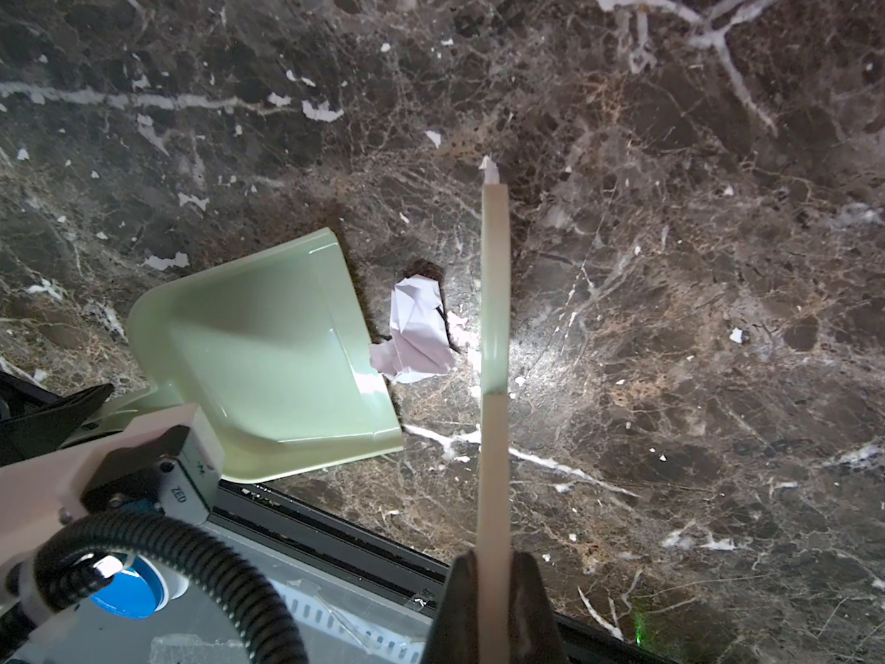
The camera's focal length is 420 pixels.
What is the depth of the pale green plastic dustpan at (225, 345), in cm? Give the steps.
True size ≈ 13.0 cm
Edges: (201, 271), (270, 478)
Size in the image = √((270 - 201)² + (478 - 271)²) = 218 px
Depth = focal length · true size / size in the image = 420 · 13.0 / 218 = 25.0 cm
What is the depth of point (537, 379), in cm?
24.4
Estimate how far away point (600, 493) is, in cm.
26.7
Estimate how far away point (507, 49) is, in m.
0.186
